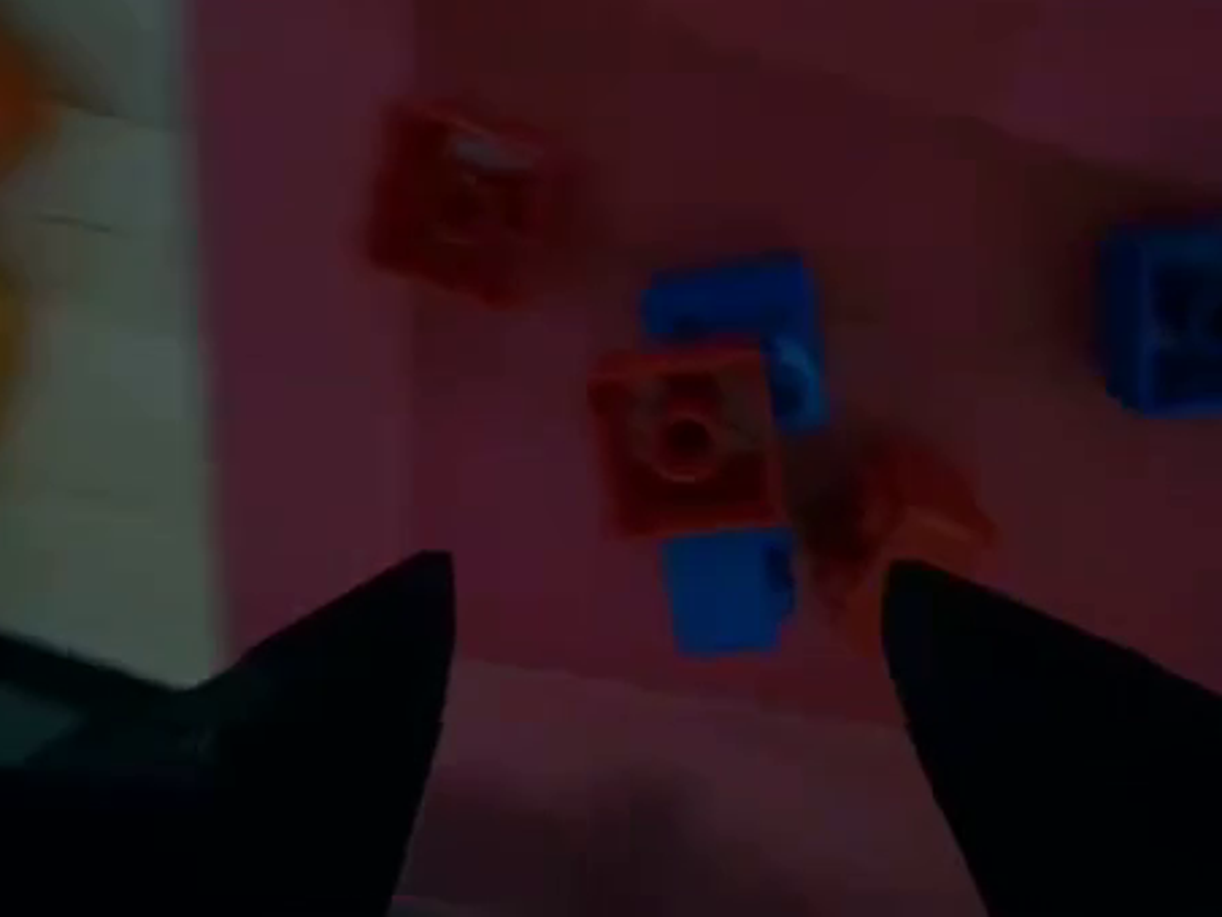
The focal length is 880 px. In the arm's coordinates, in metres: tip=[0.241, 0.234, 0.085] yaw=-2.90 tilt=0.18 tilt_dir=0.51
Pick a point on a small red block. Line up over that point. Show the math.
Small red block: at (679, 398)
Spot straight below the gripper: (703, 425)
Offset right in the image ≈ -0.004 m
Offset up in the image ≈ 0.004 m
Image right, in the arm's axes = (cos(yaw), sin(yaw)) = (cos(-2.90), sin(-2.90)) = (-0.971, -0.239)
Image up, in the arm's axes = (-sin(yaw), cos(yaw)) = (0.239, -0.971)
Move = offset right × image right + offset up × image up = -0.004 × (-0.971, -0.239) + 0.004 × (0.239, -0.971) = (0.005, -0.003) m
Goal = tip + move = (0.241, 0.234) + (0.005, -0.003) = (0.246, 0.231) m
Length of the move = √(0.005² + (-0.003)²) = 0.006 m
Lined up before moving (within 0.02 m)? 0.006 < 0.02, so yes
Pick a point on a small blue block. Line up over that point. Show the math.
Small blue block: at (1220, 290)
Spot straight below the gripper: (703, 425)
Offset right in the image ≈ 0.090 m
Offset up in the image ≈ 0.022 m
Image right, in the arm's axes = (cos(yaw), sin(yaw)) = (cos(-2.90), sin(-2.90)) = (-0.971, -0.239)
Image up, in the arm's axes = (-sin(yaw), cos(yaw)) = (0.239, -0.971)
Move = offset right × image right + offset up × image up = 0.090 × (-0.971, -0.239) + 0.022 × (0.239, -0.971) = (-0.082, -0.043) m
Goal = tip + move = (0.241, 0.234) + (-0.082, -0.043) = (0.159, 0.191) m
Length of the move = √((-0.082)² + (-0.043)²) = 0.093 m
Lined up before moving (within 0.02 m)? 0.093 ≥ 0.02, so no
